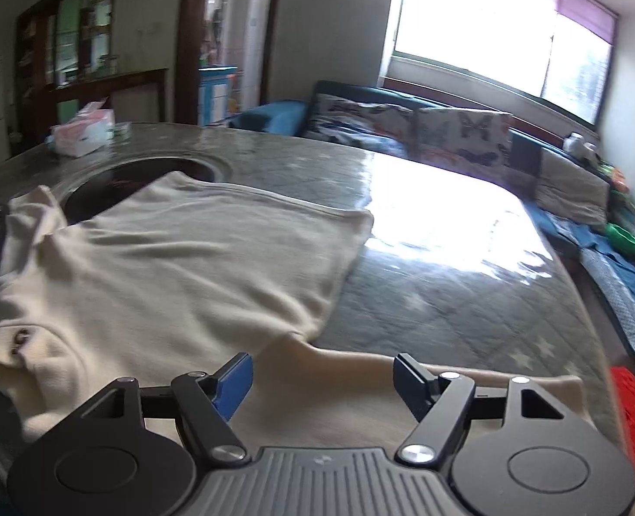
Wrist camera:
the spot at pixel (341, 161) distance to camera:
543 mm
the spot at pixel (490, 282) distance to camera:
299 mm
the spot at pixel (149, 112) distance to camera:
2272 mm
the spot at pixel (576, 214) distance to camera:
1525 mm
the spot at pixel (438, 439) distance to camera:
57 mm
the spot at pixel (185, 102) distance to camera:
2352 mm
